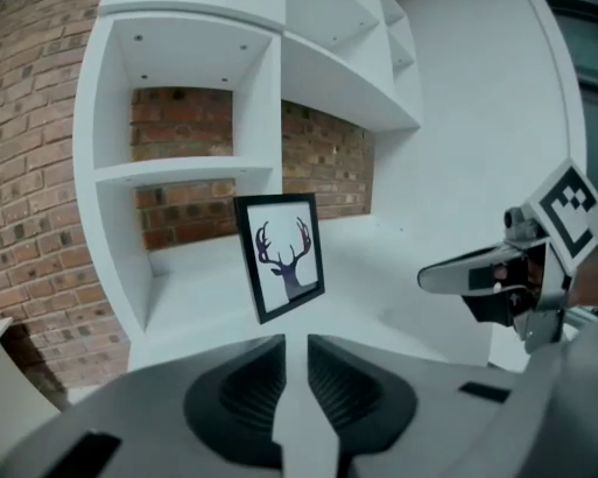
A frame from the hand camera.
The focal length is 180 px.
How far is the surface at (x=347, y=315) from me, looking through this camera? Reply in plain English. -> The surface at (x=347, y=315) has a depth from the camera of 28.7 centimetres.
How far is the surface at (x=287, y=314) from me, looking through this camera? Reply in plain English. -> The surface at (x=287, y=314) has a depth from the camera of 29.2 centimetres.
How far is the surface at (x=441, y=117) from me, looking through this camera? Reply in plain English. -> The surface at (x=441, y=117) has a depth from the camera of 52.9 centimetres.
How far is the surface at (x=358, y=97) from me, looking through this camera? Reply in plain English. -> The surface at (x=358, y=97) has a depth from the camera of 45.7 centimetres.
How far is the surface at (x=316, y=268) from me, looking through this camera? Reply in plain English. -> The surface at (x=316, y=268) has a depth from the camera of 34.0 centimetres.
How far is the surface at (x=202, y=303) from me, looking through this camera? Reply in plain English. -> The surface at (x=202, y=303) has a depth from the camera of 30.1 centimetres.
